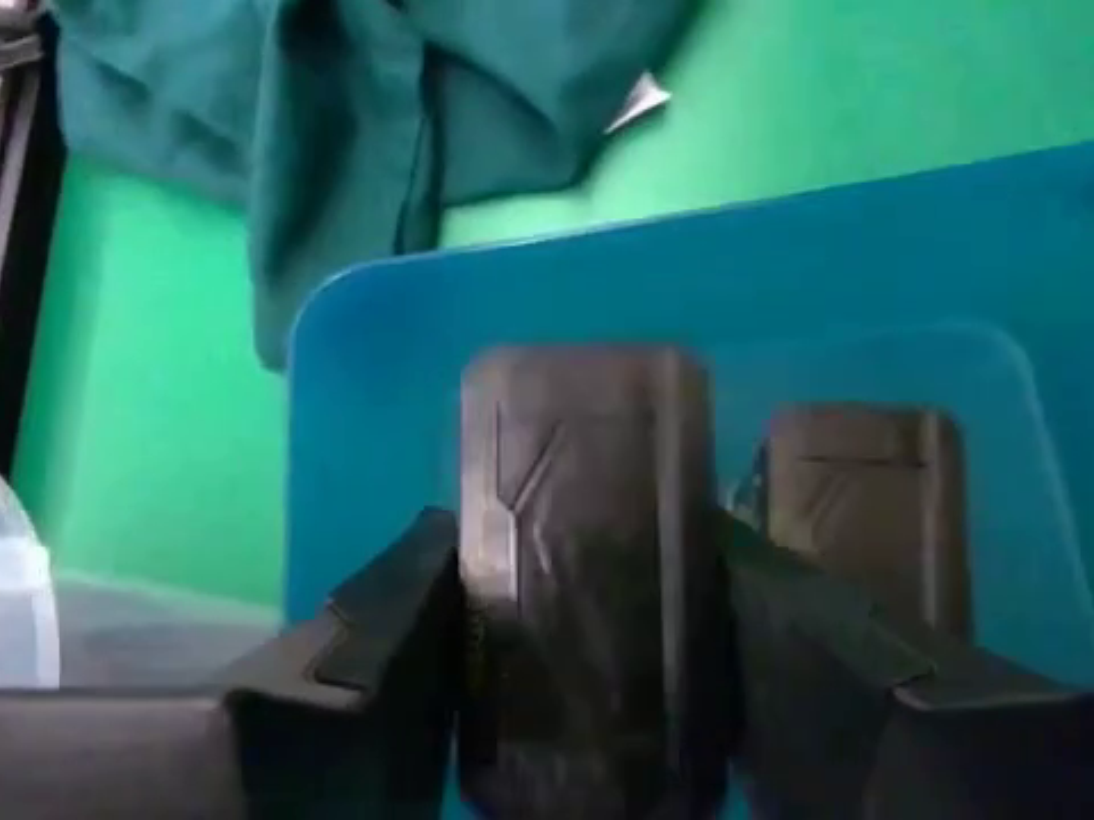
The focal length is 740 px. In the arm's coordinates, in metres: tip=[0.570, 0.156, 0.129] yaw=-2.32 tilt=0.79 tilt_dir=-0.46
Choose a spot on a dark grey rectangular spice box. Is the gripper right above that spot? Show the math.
Dark grey rectangular spice box: at (586, 547)
Going straight down, the gripper lands at: (572, 545)
Offset right in the image: about 0.005 m
Offset up in the image: about -0.006 m
Image right, in the arm's axes = (cos(yaw), sin(yaw)) = (cos(-2.32), sin(-2.32)) = (-0.681, -0.732)
Image up, in the arm's axes = (-sin(yaw), cos(yaw)) = (0.732, -0.681)
Move = offset right * image right + offset up * image up = 0.005 * (-0.681, -0.732) + (-0.006) * (0.732, -0.681) = (-0.008, 0.000) m
Target = tip + move = (0.570, 0.156) + (-0.008, 0.000) = (0.562, 0.156) m
Length of the move = sqrt((-0.008)^2 + 0.000^2) = 0.008 m
Lined up (within 0.02 m)? 0.008 < 0.02, so yes
